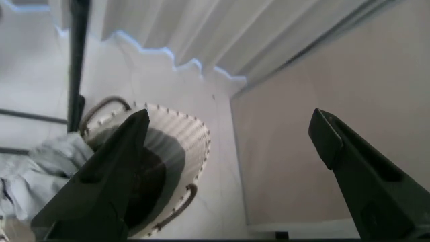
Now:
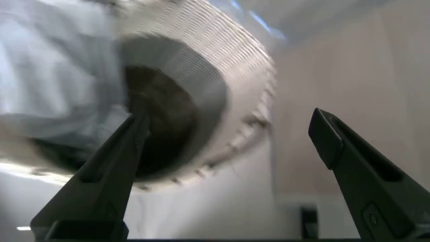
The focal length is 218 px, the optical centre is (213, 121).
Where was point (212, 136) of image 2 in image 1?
[174, 193]
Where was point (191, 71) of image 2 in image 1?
[156, 142]
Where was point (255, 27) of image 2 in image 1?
[219, 79]
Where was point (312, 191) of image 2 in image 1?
[276, 220]
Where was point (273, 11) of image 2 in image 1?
[231, 65]
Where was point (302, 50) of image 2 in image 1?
[258, 96]
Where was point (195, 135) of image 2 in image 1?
[165, 190]
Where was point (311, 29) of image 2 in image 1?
[266, 75]
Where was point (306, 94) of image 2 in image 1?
[264, 134]
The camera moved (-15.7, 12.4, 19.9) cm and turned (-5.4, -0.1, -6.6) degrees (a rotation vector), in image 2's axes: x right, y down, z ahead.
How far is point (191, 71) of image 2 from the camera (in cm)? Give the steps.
In image 1: (156, 142)
Lens distortion: small
With the camera's turn undone = (156, 142) rotated by (5.4, 0.1, 6.6) degrees = (156, 115)
Parallax in y = 115 - 71 = 44 px
Pixels from centre = 115 - 121 = -6 px
Depth = (focal length * move down - pixels from centre * move ahead) / parallax = (218 * 12.4 - (-6) * 19.9) / 44 = (2703.2 - (-119.4)) / 44 = 2822.6 / 44 = 64.1 cm
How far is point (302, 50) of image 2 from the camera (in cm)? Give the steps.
In image 1: (258, 96)
Lens distortion: small
With the camera's turn undone = (258, 96) rotated by (5.4, 0.1, 6.6) degrees = (263, 80)
Parallax in x = 263 - 302 = -39 px
Pixels from centre = 263 - 213 = 50 px
Depth = (focal length * move right - pixels from centre * move ahead) / parallax = (218 * (-15.7) - 50 * 19.9) / (-39) = (-3422.6 - 995) / (-39) = -4417.6 / (-39) = 113.3 cm
